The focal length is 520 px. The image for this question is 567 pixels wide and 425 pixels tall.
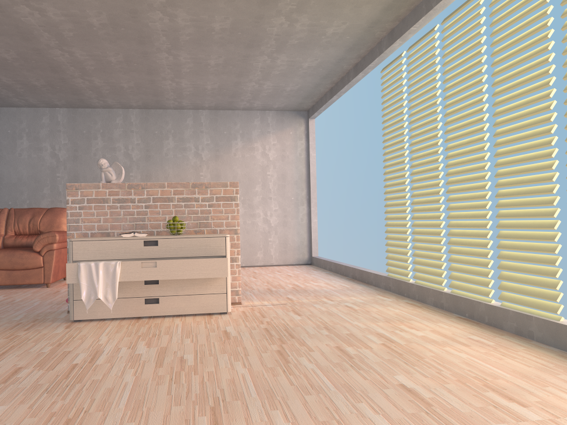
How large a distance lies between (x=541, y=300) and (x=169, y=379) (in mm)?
2073

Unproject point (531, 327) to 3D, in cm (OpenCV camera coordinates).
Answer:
(140, 65, 294)

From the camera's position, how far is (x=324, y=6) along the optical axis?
4.28 meters

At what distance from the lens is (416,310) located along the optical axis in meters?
3.95

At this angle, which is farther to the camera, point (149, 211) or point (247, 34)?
point (247, 34)

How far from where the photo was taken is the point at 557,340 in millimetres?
2740

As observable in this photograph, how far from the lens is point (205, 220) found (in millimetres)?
4403

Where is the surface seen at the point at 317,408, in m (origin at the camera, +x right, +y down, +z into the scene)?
(0.13, 0.73, 1.94)

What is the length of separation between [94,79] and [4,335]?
3.76 m

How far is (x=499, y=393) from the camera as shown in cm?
206

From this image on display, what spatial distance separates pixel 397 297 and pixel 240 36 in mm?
2836

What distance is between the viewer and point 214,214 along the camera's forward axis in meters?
4.42

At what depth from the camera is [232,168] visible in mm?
8103

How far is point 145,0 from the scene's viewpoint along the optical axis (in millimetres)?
4072

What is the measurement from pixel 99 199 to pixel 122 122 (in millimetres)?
3901

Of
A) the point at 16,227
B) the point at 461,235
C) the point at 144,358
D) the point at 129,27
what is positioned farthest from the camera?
the point at 16,227

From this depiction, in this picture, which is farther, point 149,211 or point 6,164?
point 6,164

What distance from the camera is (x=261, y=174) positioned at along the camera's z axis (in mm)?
8189

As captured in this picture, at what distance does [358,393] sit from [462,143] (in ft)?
7.35

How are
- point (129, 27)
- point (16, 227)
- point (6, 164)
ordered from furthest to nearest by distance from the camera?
1. point (6, 164)
2. point (16, 227)
3. point (129, 27)

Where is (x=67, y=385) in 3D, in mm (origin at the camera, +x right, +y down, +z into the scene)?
(-960, 766, 2292)

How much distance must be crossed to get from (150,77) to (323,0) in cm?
279
